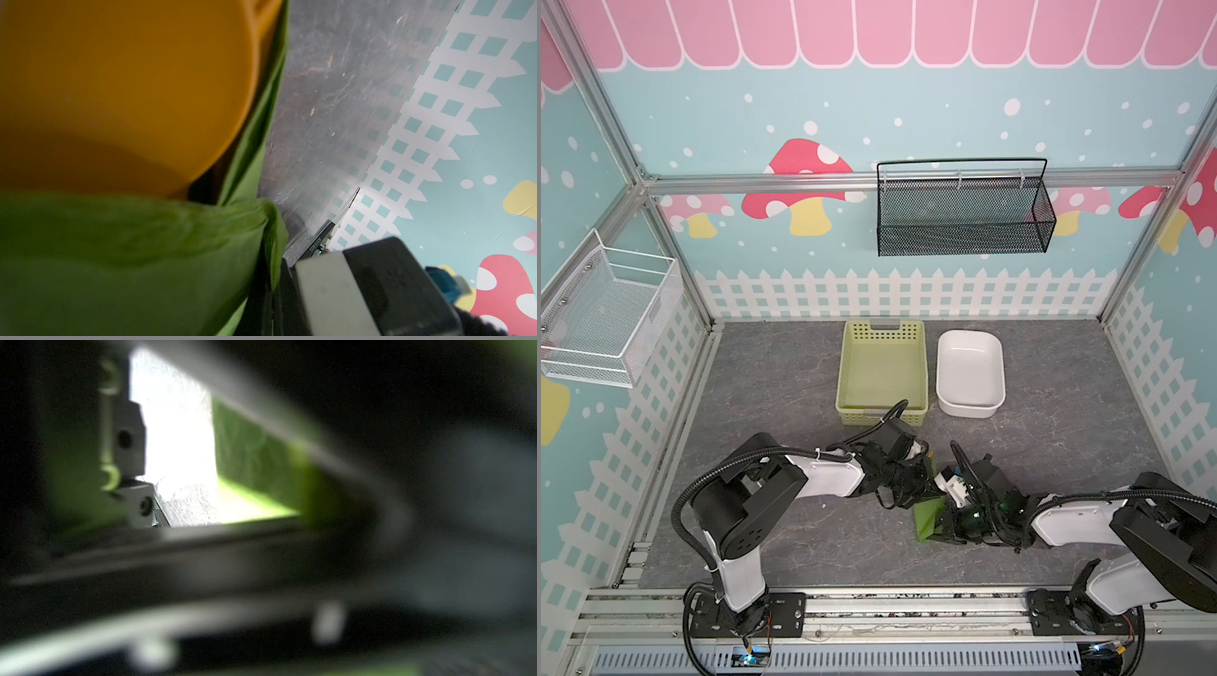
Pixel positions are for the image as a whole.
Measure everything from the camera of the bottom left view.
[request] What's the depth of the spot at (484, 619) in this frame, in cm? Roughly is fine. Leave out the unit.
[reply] 3
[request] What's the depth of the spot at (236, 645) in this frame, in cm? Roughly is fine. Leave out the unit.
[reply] 3
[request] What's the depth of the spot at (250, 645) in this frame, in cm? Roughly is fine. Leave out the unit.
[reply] 3
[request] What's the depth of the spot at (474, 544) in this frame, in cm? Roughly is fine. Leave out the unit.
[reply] 3
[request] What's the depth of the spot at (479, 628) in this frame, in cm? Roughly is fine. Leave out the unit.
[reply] 3
